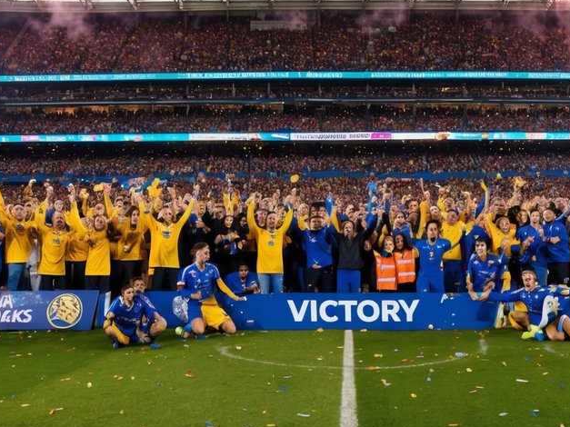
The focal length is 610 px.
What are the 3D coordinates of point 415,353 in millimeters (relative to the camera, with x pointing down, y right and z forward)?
(2057, 1928, 9076)

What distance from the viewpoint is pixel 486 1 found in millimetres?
48986

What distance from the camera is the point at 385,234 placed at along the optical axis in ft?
41.2

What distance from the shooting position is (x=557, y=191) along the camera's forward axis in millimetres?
46089

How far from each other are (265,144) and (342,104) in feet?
24.6

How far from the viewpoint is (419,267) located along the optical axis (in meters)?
12.7

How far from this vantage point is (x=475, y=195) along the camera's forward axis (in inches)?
1762

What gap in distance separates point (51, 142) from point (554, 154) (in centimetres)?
4092

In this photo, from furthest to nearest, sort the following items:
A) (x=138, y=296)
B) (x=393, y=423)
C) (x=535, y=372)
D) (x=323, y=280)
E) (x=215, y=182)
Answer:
1. (x=215, y=182)
2. (x=323, y=280)
3. (x=138, y=296)
4. (x=535, y=372)
5. (x=393, y=423)

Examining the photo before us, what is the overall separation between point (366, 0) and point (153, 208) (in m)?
42.8

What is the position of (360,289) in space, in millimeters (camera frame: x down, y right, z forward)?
(1597, 1620, 13040)

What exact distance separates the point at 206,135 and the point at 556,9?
105 feet

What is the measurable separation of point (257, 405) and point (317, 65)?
4615cm

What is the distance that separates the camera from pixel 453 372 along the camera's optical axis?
7.73 m

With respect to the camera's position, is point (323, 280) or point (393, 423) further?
point (323, 280)

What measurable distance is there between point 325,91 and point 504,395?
4683 cm

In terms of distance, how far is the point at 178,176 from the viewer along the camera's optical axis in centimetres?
4824

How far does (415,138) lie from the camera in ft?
155

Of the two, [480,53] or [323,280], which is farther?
[480,53]

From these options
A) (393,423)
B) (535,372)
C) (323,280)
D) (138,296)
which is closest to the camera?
(393,423)

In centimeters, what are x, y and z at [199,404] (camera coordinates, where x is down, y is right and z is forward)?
(194, -86, 637)

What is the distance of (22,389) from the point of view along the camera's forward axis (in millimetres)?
7230

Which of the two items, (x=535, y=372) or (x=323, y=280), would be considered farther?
(x=323, y=280)
